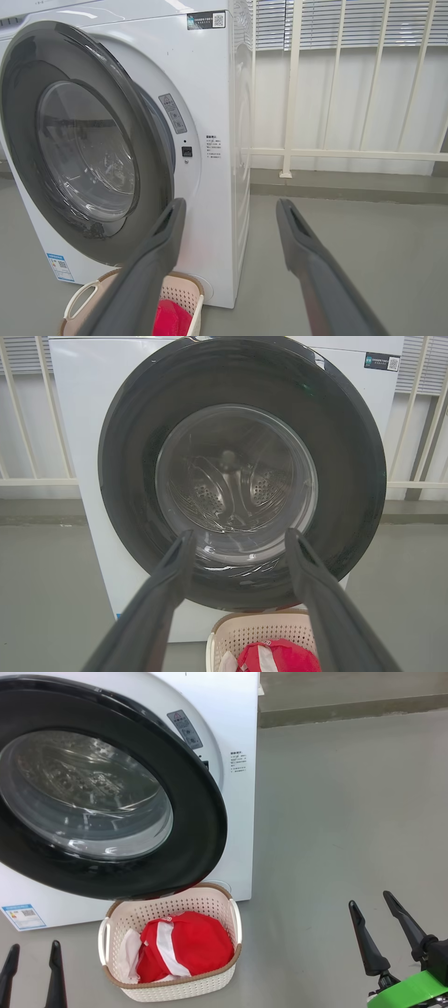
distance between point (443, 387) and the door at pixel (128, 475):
166.1cm
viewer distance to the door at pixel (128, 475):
41.9cm
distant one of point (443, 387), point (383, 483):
point (443, 387)
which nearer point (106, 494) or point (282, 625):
point (106, 494)
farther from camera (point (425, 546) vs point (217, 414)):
point (425, 546)
